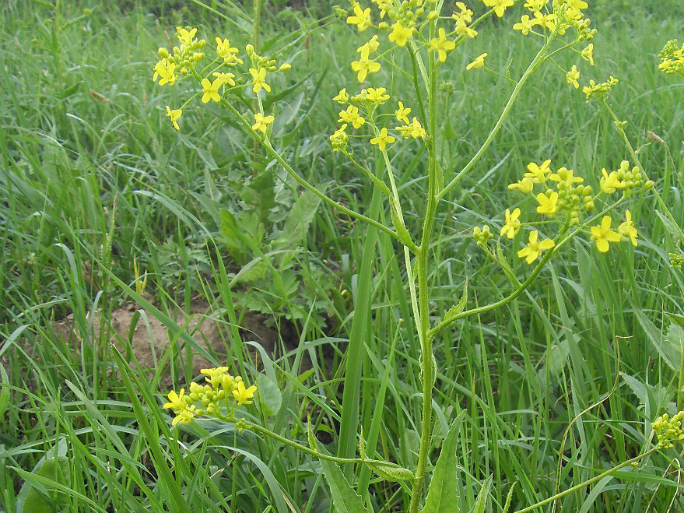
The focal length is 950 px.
Question: In the real world, how long is the flower bud cluster near x=210, y=398? Roughly is fine. Spell it out.
Answer: six centimetres

Question: Checking: how far is the flower bud cluster near x=210, y=398 from my camera right now? Roughly is fine. Spell it out.
Answer: sixty centimetres

